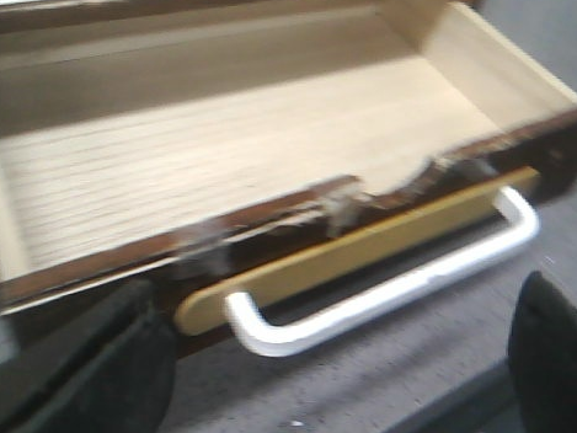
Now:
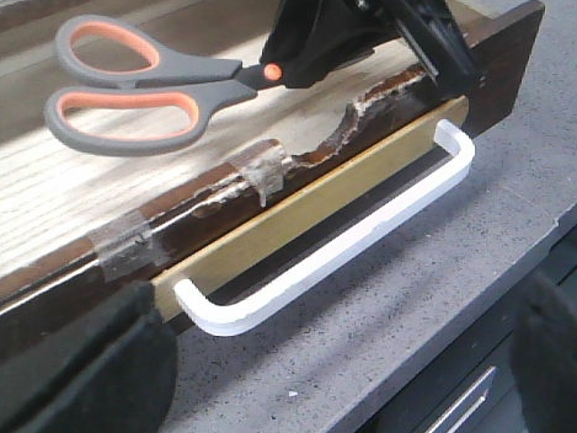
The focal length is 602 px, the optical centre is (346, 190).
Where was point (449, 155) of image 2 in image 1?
[507, 221]
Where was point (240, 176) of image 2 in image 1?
[320, 205]
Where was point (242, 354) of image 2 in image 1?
[255, 373]
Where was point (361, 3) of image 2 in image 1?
moved
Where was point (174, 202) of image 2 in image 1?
[254, 216]
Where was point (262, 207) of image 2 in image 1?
[328, 237]
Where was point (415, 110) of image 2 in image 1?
[484, 173]
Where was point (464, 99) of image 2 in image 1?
[536, 173]
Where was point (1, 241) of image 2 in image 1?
[66, 214]
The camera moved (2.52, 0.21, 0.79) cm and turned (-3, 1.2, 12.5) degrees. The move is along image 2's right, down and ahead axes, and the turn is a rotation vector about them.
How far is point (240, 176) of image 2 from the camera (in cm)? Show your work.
Same point in image 1: (320, 205)
Lens distortion: small
Corrected for the turn = (320, 205) rotated by (3, -1.2, -12.5) degrees = (308, 180)
Disparity in x = 308 − 240 = 68 px
Pixels from centre = 308 − 346 = -38 px
Depth = (focal length × move right − pixels from centre × move ahead) ÷ disparity = (602 × 2.52 − (-38) × 0.79) ÷ 68 = (1517.04 − (-30.02)) ÷ 68 = 1547.06 ÷ 68 = 22.8 cm
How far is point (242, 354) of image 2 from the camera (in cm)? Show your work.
Same point in image 1: (255, 373)
Lens distortion: small
Corrected for the turn = (255, 373) rotated by (3, -1.2, -12.5) degrees = (282, 356)
Disparity in x = 282 − 242 = 40 px
Pixels from centre = 282 − 346 = -64 px
Depth = (focal length × move right − pixels from centre × move ahead) ÷ disparity = (602 × 2.52 − (-64) × 0.79) ÷ 40 = (1517.04 − (-50.56)) ÷ 40 = 1567.6 ÷ 40 = 39.2 cm
